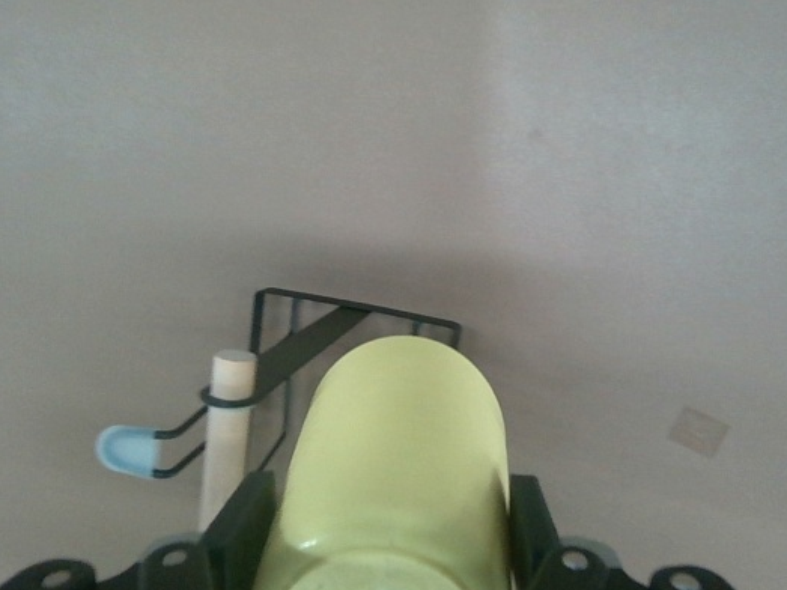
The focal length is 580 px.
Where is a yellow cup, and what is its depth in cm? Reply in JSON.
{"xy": [385, 557], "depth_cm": 11.4}
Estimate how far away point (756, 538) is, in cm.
35.1
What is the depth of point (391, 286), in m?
0.362
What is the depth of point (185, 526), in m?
0.409
